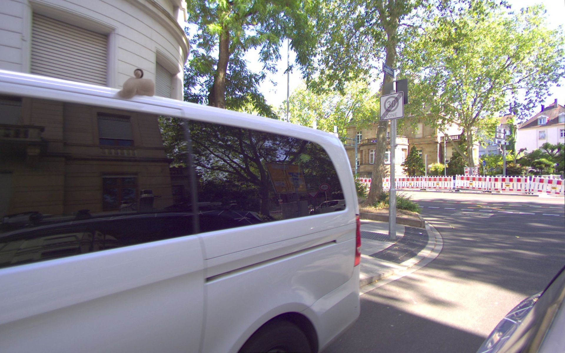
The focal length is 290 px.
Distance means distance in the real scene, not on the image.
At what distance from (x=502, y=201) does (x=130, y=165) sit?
59.8ft

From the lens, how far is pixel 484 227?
8.35 metres

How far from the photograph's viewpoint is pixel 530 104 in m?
30.2

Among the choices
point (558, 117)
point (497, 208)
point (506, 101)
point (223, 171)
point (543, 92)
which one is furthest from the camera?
point (558, 117)

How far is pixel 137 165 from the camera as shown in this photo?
122 centimetres

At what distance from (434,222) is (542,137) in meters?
73.5

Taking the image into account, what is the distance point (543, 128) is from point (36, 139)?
82.9m

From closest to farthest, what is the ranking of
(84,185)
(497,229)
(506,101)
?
(84,185), (497,229), (506,101)

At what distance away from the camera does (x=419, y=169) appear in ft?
133

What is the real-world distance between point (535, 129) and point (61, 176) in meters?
83.1

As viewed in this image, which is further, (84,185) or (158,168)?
(158,168)

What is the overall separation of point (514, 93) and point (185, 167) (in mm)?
40300

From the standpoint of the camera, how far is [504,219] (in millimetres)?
9535

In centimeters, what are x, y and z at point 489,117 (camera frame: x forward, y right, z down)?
(3601, 2600, -658)

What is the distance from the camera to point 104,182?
44.0 inches

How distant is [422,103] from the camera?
40387mm

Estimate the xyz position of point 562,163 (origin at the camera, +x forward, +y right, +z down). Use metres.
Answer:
(37.29, 36.26, -1.15)

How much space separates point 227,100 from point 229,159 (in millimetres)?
282

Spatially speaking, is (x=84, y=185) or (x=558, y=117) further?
(x=558, y=117)

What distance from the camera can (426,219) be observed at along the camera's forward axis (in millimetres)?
9455

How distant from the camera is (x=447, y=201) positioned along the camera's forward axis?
631 inches

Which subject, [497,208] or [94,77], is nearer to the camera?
[94,77]

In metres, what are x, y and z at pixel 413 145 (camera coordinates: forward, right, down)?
(41.74, 19.24, -3.75)
